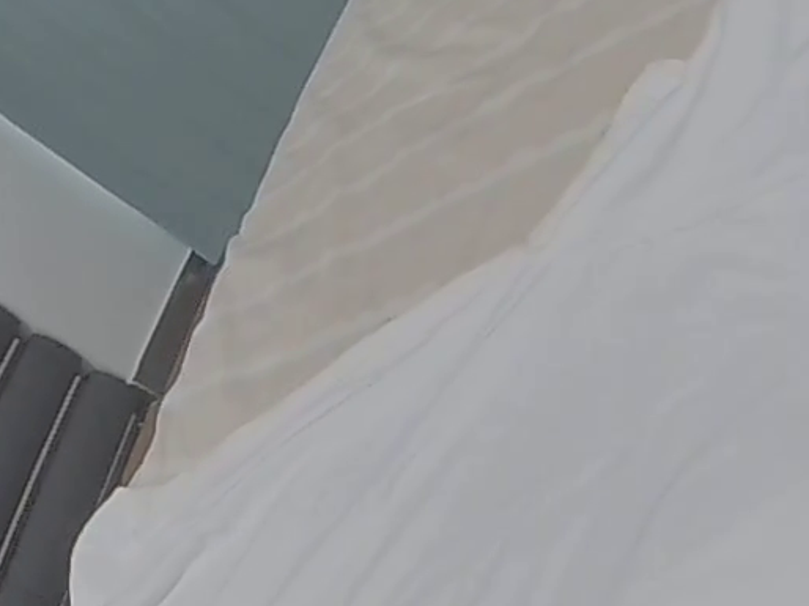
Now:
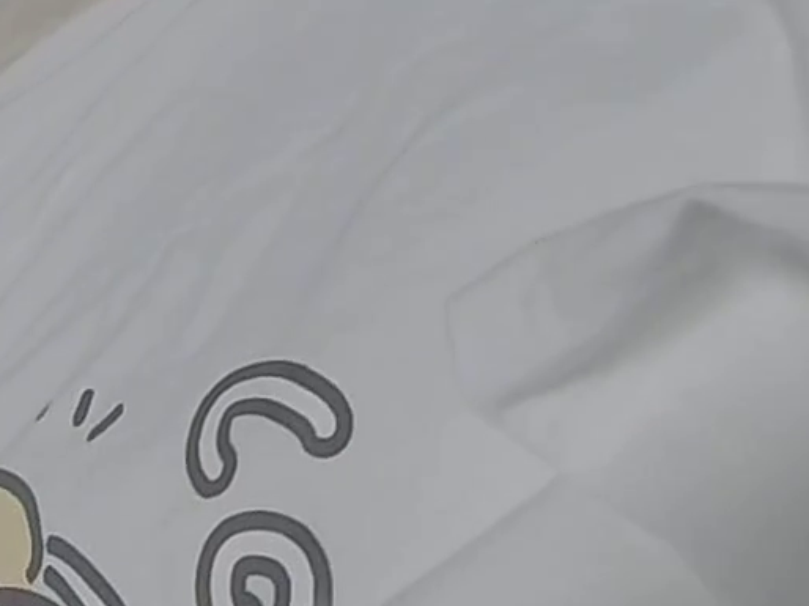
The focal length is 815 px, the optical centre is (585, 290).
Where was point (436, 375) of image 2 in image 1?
out of view
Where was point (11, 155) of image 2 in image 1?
[359, 440]
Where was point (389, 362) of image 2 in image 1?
out of view
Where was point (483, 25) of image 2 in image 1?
[715, 382]
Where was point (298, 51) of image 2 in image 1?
[581, 387]
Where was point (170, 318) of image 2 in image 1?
[514, 598]
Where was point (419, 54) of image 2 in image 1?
[671, 403]
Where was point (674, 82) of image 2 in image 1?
out of view
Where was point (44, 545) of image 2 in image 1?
out of view
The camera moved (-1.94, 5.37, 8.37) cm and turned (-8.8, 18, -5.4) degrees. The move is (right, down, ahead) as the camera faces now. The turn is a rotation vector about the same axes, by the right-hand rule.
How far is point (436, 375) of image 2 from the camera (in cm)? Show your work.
In image 1: out of view, so can't triangulate
Estimated depth ≈ 15.0 cm
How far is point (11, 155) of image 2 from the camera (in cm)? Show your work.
In image 1: (359, 440)
Lens distortion: too large to triangulate
Estimated depth ≈ 27.4 cm
